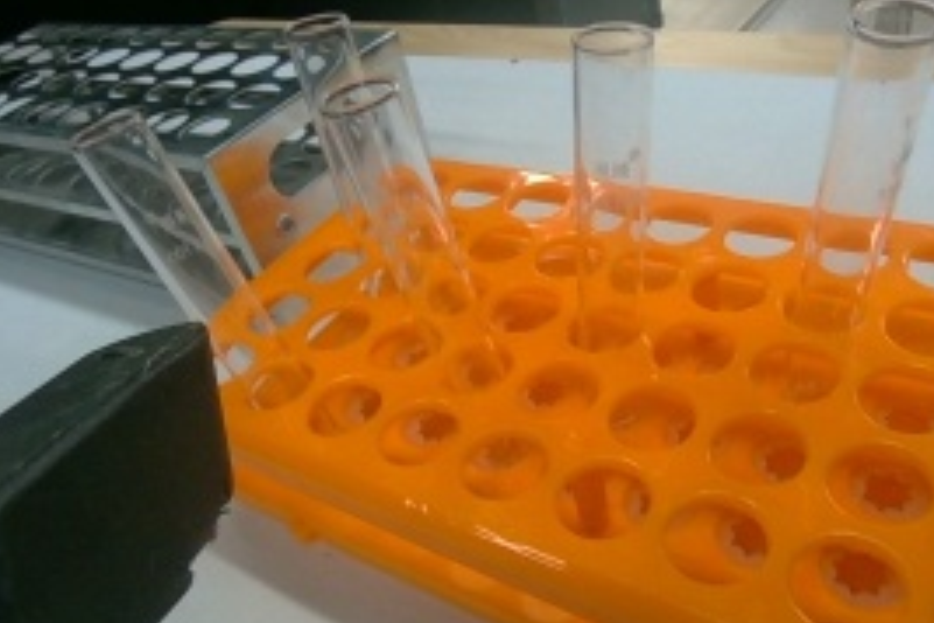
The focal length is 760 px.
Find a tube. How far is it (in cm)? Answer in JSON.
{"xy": [610, 47], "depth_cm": 13.8}
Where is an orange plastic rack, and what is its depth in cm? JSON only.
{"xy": [680, 498], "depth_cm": 14.1}
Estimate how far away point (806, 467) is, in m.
0.141
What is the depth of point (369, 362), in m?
0.187
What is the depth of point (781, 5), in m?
2.214
